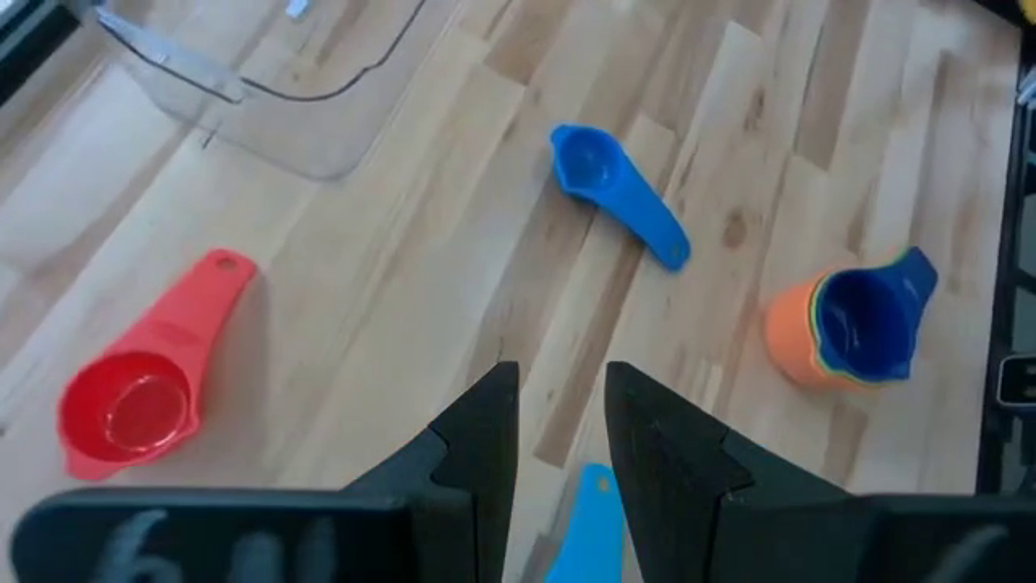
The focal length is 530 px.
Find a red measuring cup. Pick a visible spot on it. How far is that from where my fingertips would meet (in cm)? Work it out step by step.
Where the fingertips would meet: at (569, 387), depth ≈ 11.0 cm
Red measuring cup: at (127, 410), depth ≈ 28.3 cm
Ahead = object depth - fingertip depth = 28.3 - 11.0 = 17.3 cm
Right of the fingertips ≈ -22.6 cm
Down from the fingertips ≈ 4.4 cm
Total distance = √(ahead² + right² + down²) = √(17.3² + (-22.6)² + 4.4²) = 28.8 cm
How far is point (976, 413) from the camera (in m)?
0.424
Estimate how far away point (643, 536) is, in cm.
8.4
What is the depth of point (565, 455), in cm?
34.0
